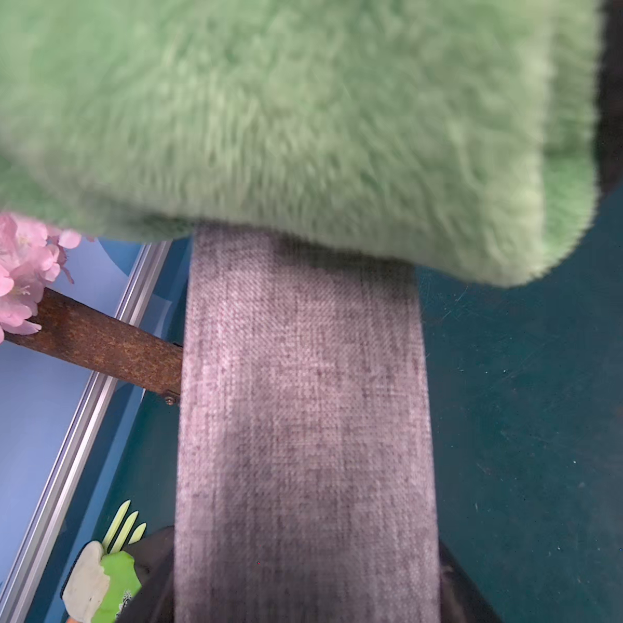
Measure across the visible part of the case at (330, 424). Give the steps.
Actual size ≈ 5.3 cm
Edges: (179, 424), (430, 424)
Size in pixels = 430 − 179 = 251 px
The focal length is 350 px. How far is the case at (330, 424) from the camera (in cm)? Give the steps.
Depth = focal length × actual size ÷ size in pixels = 350 × 5.3 ÷ 251 = 7.4 cm
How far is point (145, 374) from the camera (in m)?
0.34
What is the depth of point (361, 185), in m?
0.05
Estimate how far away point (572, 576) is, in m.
0.20
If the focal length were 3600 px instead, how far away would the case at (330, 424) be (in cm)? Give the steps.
Depth = focal length × actual size ÷ size in pixels = 3600 × 5.3 ÷ 251 = 76.0 cm
